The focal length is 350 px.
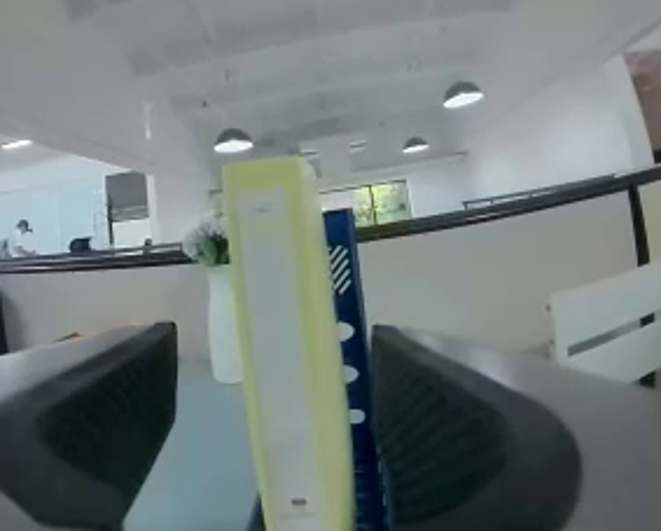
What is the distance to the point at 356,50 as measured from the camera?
4.467 metres

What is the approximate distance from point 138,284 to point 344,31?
4.398 m

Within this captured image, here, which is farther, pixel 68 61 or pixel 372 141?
pixel 372 141

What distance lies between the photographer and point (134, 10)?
2.835 meters

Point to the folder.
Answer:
(288, 349)

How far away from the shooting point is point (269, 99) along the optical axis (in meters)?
5.276

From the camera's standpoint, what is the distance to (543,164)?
4872 mm

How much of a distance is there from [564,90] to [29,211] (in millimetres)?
8369

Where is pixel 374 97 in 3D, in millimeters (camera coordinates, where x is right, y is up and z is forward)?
(860, 2923, 5777)

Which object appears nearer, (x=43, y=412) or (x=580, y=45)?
(x=43, y=412)

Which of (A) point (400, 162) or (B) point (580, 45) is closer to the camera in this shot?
(B) point (580, 45)

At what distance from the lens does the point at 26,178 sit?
4.663 metres

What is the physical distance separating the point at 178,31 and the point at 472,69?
485.5 centimetres

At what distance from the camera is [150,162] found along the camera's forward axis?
5089mm

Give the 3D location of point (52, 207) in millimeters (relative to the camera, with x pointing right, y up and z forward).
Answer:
(-4545, 702, 4734)

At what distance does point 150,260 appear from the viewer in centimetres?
81.9

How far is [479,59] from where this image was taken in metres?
5.109

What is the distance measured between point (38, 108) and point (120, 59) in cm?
152.7
